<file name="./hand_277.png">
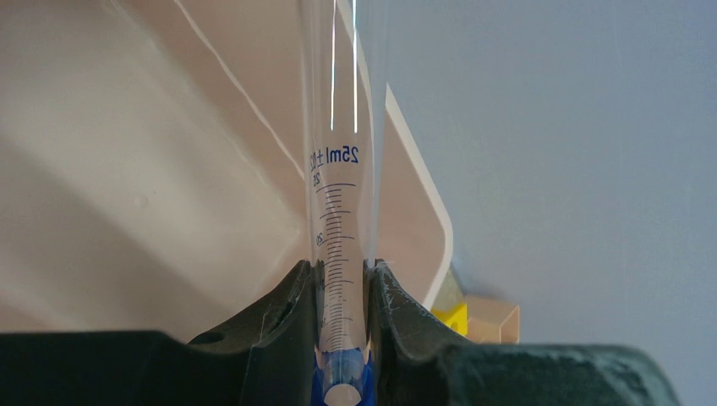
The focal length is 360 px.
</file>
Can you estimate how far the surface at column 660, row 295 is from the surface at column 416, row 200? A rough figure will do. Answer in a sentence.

The distance is about 15 inches.

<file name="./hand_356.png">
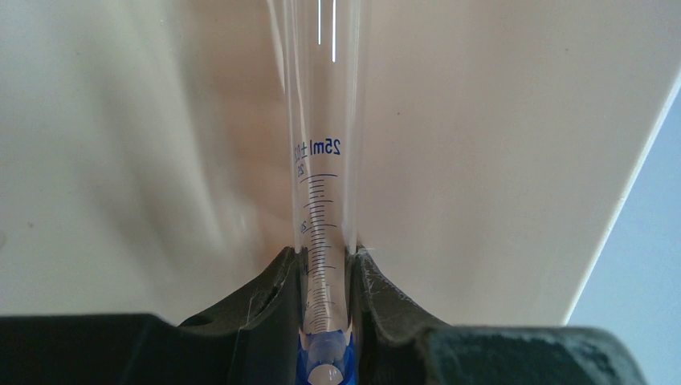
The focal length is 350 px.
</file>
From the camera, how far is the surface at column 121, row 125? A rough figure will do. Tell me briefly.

5 inches.

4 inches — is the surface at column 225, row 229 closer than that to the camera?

no

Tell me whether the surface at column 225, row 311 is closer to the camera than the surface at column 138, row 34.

yes

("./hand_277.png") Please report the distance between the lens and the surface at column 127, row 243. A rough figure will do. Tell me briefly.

9 inches or so.

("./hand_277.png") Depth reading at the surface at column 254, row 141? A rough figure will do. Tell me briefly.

Maybe 11 inches.

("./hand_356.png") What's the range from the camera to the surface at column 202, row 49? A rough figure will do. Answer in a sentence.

I'd estimate 5 inches.

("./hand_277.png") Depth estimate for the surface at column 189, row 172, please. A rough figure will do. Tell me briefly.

Roughly 10 inches.

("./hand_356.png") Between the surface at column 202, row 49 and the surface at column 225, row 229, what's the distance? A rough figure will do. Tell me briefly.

Just about 3 inches.

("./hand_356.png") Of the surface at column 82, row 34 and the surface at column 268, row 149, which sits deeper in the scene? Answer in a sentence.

I think the surface at column 268, row 149.

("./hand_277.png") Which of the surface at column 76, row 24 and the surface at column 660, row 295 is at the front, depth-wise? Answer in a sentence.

The surface at column 76, row 24 sits closer.

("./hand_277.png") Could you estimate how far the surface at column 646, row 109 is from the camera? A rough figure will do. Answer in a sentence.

The surface at column 646, row 109 sits about 12 inches away.

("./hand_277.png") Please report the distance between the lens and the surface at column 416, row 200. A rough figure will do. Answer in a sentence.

The surface at column 416, row 200 sits about 10 inches away.

